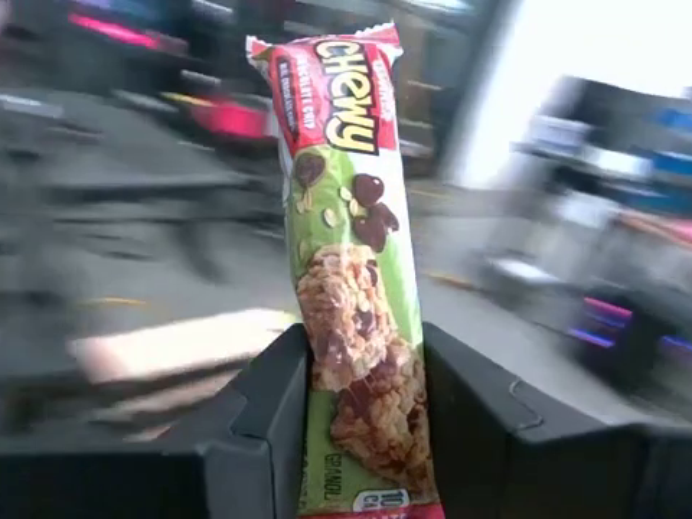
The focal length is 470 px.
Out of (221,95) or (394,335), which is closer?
(394,335)

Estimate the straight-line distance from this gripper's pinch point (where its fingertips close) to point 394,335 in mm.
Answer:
21

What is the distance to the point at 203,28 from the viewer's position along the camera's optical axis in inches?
101.47

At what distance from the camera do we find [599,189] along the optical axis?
284.7 cm

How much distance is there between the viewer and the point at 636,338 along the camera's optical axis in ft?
7.741

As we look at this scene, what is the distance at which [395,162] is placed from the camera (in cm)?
9.7

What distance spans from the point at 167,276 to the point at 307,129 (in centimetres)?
243.7

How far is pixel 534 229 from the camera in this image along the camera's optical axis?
312.7cm

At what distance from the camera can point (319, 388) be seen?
87mm

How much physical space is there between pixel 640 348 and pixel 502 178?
5.161ft

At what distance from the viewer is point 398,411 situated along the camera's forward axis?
0.087m

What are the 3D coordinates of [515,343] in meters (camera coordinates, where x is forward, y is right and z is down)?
(2.578, 0.909, 0.456)

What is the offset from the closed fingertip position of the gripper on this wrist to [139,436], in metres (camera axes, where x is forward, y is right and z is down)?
(0.416, -0.245, 0.188)

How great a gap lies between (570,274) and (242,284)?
1911 millimetres

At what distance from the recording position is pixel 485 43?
3357 millimetres

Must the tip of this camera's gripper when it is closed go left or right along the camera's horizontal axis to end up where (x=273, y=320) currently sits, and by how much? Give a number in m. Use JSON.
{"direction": "left", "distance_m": 0.132}

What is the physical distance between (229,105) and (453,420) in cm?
252.1

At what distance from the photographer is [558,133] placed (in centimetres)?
294.2

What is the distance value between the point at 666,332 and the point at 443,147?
1.965m

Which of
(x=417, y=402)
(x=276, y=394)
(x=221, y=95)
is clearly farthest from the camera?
(x=221, y=95)

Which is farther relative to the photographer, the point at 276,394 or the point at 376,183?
the point at 376,183

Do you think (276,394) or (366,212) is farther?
(366,212)

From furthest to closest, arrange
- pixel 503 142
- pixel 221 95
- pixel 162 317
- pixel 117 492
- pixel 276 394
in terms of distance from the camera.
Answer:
pixel 503 142
pixel 221 95
pixel 162 317
pixel 276 394
pixel 117 492

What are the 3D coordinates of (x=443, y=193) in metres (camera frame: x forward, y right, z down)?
(3.744, 0.761, -0.517)

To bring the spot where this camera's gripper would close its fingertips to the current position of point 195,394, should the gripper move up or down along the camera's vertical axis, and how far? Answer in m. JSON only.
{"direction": "down", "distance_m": 0.161}

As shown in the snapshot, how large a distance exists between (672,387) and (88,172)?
2656 millimetres

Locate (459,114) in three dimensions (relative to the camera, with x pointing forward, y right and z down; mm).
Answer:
(3531, 835, -1078)
